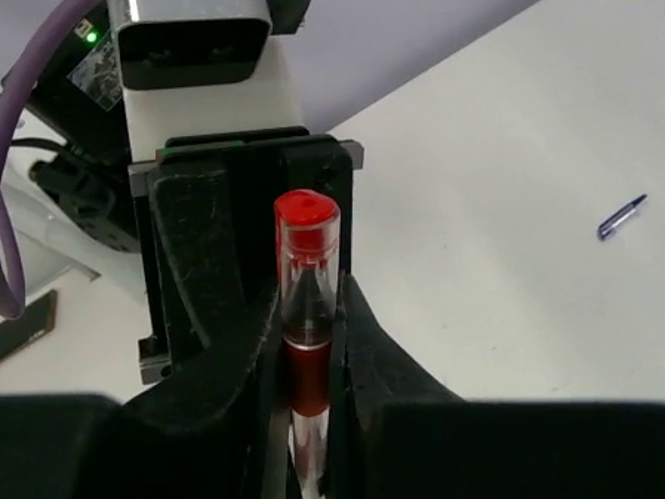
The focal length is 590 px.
How far is the spot at (532, 353) located from the spot at (206, 85)? Measure in inches. Leave out the unit.
13.6

How far from the camera would you say the spot at (293, 290) is? Measure in inches. Leave out the unit.
4.4

What depth would a depth sensor at the camera report for the spot at (375, 172)? Measure in inches. Leave out the unit.
25.2

What's the front-to-back distance from the spot at (575, 344) to the spot at (627, 68), relative to the camera? Measure in inches. Leave out the unit.
4.1

Is the spot at (174, 150) nearer the camera than the spot at (532, 353) is? Return a boolean.
true

How far is the spot at (206, 85) from where the picture was taken? Measure in inches. Leave out the unit.
7.6

Judging from the image, how far is the spot at (627, 68) from the spot at (174, 150)? Measure in inches. Leave out the unit.
19.8

